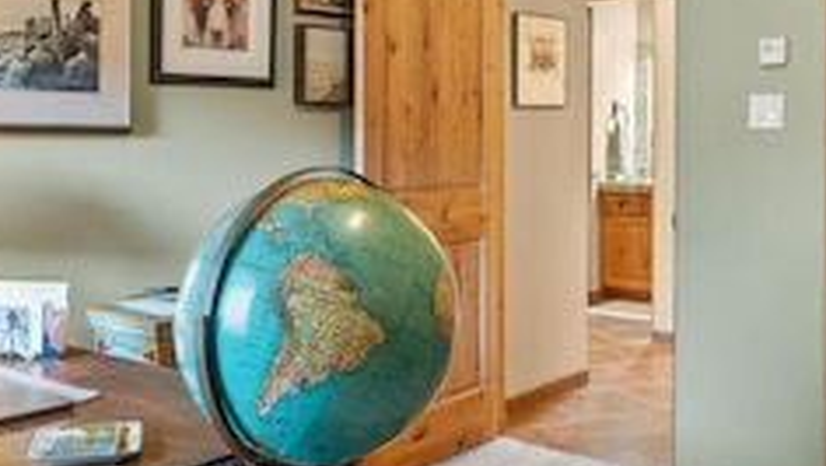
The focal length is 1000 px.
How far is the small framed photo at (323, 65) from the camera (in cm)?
381.1
